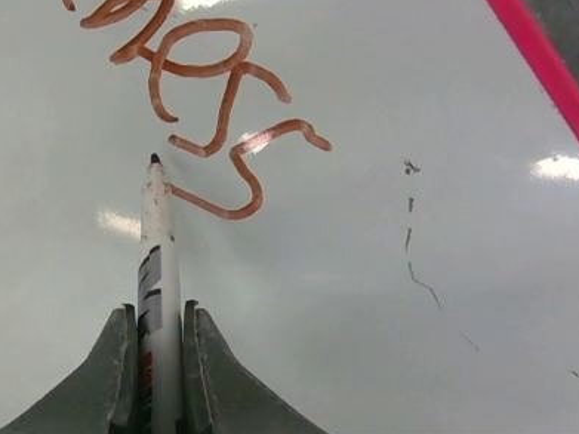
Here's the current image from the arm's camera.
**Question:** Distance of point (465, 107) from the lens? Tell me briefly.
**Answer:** That's 16.0 cm.

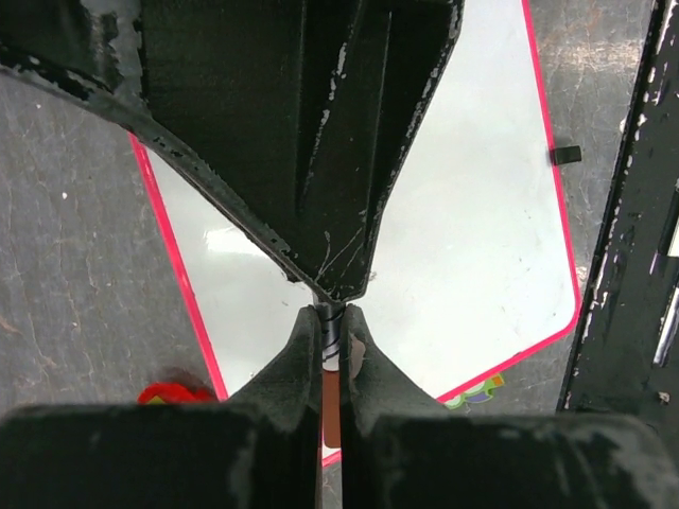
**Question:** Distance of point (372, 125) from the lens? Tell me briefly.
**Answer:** That's 10.4 cm.

